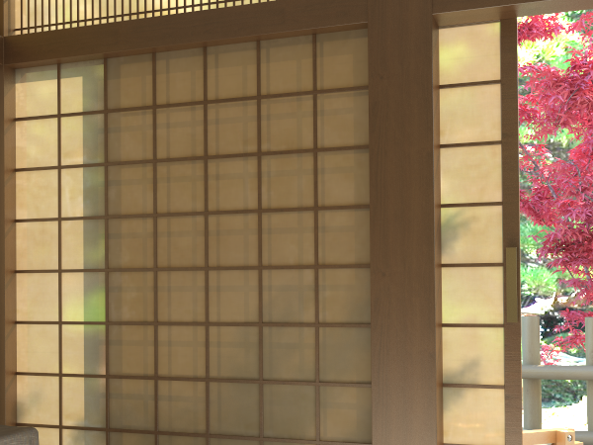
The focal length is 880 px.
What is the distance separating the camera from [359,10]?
3702 millimetres

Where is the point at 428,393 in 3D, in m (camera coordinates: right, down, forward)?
(0.52, 0.68, 3.51)

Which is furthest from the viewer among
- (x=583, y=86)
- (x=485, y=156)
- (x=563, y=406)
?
(x=563, y=406)

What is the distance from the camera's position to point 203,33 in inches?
154

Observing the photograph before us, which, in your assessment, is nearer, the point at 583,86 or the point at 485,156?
the point at 485,156

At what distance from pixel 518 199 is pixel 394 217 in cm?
51

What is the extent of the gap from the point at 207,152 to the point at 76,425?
1436 mm

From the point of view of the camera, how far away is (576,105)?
5.95 m

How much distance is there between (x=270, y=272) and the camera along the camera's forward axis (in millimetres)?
3832

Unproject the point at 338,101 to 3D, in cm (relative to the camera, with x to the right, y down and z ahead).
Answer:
(18, -51, 379)

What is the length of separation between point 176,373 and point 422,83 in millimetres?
1654

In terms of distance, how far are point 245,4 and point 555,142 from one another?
6448mm

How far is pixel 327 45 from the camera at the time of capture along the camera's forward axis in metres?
3.82

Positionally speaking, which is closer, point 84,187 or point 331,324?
point 331,324

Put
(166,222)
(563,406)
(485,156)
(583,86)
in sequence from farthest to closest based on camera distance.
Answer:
(563,406) → (583,86) → (166,222) → (485,156)

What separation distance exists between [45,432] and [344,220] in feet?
5.84

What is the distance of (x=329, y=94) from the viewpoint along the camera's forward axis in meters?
3.81

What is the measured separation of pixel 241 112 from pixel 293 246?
25.4 inches

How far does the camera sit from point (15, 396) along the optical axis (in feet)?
13.6

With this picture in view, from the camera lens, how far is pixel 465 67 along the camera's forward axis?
3.76 meters

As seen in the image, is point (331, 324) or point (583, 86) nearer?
point (331, 324)

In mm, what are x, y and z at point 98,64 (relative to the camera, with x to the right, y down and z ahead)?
(-941, -748, 4149)

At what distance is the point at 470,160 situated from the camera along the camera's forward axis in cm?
373
